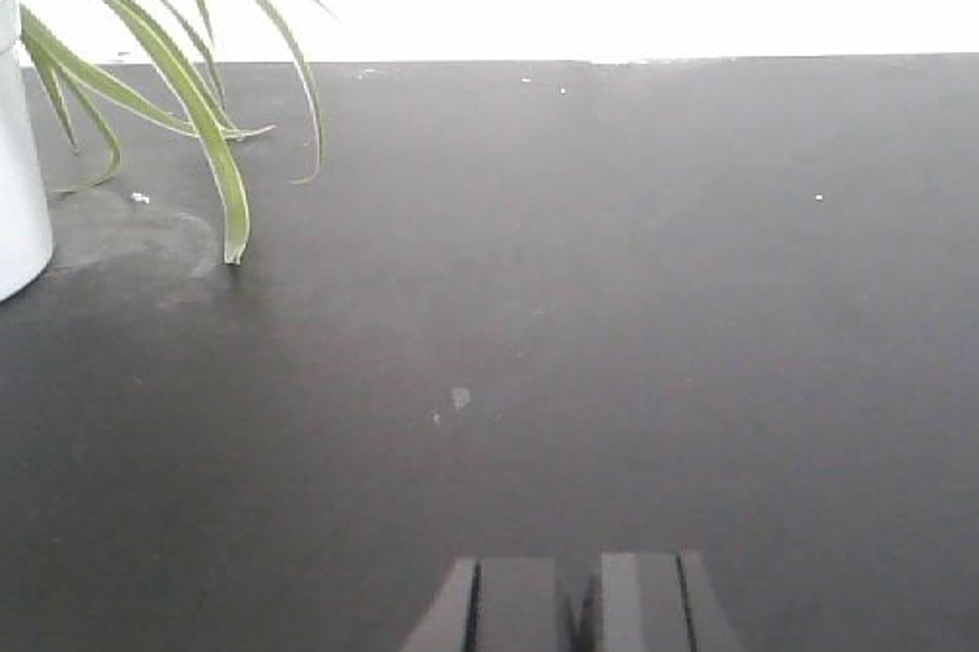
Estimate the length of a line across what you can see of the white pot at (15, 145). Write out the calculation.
True span: about 13.3 cm
Opposite edges: (15, 2), (15, 291)
Apparent span = 291 - 2 = 289 px
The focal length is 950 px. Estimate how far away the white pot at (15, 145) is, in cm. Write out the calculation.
Depth = focal length * true span / apparent span = 950 * 13.3 / 289 = 43.7 cm
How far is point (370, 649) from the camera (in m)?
0.29
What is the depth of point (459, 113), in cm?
68.2
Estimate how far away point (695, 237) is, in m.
0.52
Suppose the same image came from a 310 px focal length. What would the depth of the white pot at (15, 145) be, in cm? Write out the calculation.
Depth = focal length * true span / apparent span = 310 * 13.3 / 289 = 14.3 cm
